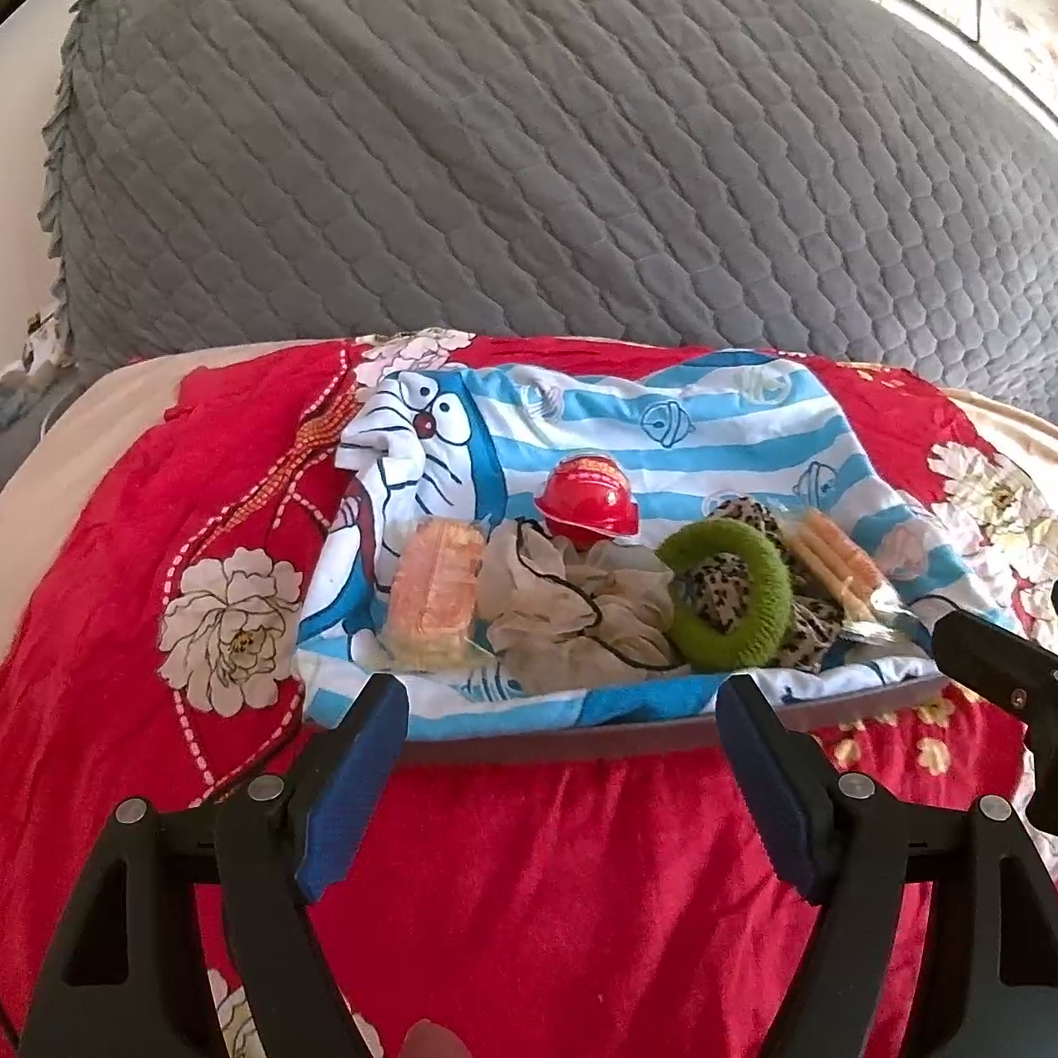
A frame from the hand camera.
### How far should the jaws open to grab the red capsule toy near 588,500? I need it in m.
About 0.046 m, judging by the image.

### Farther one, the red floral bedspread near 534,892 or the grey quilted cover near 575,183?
The grey quilted cover, by depth.

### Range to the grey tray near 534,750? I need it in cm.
About 18.4 cm.

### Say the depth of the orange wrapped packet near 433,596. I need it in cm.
20.8 cm from the camera.

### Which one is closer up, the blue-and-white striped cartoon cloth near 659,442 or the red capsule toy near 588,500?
It's the red capsule toy.

